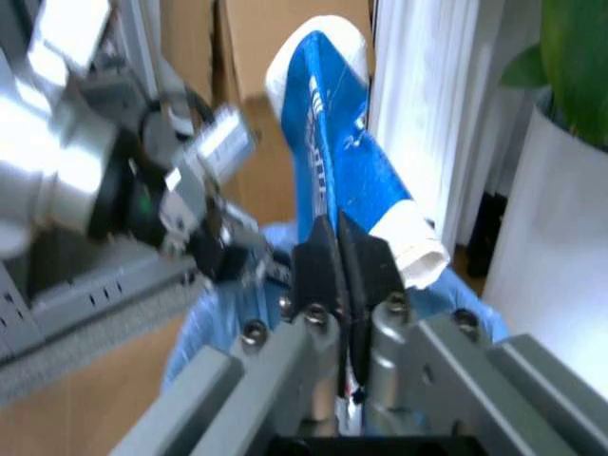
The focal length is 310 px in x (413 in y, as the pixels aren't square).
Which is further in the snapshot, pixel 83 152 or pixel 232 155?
pixel 232 155

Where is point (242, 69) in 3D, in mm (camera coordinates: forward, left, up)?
(578, 111, 228)

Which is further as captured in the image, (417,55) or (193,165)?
(417,55)

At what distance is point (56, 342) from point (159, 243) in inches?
28.33

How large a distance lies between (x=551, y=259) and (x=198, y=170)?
1.641ft

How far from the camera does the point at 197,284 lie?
83.9 cm

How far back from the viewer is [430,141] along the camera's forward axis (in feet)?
2.068

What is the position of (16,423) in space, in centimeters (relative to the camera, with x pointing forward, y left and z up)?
(59.8, 56.6, -28.9)

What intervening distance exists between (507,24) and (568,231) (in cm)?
32.0

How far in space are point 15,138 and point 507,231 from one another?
64.1cm

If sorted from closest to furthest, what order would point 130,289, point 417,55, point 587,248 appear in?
point 587,248, point 417,55, point 130,289

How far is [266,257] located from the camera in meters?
0.265

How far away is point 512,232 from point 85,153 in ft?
1.964

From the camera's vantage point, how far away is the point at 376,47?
2.203 ft

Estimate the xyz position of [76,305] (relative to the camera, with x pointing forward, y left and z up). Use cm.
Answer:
(69.9, 52.2, -13.3)

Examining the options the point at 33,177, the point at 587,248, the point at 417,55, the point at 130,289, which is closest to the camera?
the point at 33,177

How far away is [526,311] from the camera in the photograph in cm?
49.0

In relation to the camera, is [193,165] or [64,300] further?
[64,300]

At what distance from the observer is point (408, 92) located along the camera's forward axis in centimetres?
61.6

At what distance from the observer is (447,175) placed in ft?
2.121

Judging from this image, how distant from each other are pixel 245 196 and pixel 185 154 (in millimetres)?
526

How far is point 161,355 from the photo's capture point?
689 mm

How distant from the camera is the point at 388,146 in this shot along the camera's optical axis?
26.31 inches
